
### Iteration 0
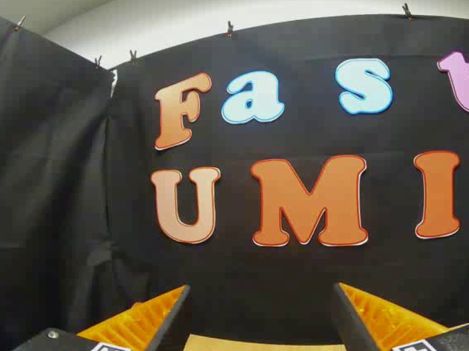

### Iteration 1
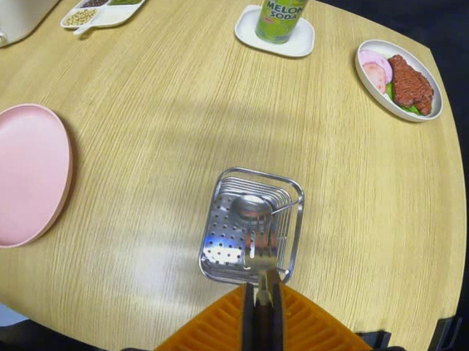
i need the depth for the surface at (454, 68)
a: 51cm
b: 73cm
a: 51cm
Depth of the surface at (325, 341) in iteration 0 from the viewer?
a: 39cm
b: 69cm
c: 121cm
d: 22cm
b: 69cm
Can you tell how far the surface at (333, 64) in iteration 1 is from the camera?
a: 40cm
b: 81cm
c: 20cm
a: 40cm
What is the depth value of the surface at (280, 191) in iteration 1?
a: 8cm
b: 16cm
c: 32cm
c: 32cm
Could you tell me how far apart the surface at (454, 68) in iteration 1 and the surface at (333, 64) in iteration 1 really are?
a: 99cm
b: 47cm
b: 47cm
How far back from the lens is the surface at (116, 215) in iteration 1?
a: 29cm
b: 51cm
a: 29cm
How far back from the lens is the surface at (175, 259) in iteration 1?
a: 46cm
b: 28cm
b: 28cm
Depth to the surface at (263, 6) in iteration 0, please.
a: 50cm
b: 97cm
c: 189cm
b: 97cm
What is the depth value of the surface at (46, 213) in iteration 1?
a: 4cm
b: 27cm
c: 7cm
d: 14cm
b: 27cm
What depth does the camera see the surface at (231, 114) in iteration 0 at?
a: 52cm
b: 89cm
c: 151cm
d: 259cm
b: 89cm
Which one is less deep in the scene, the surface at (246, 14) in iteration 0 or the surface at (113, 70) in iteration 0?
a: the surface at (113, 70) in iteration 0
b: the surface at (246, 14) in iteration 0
b: the surface at (246, 14) in iteration 0
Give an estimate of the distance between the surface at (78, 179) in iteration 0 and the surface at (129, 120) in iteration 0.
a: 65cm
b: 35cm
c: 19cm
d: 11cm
b: 35cm
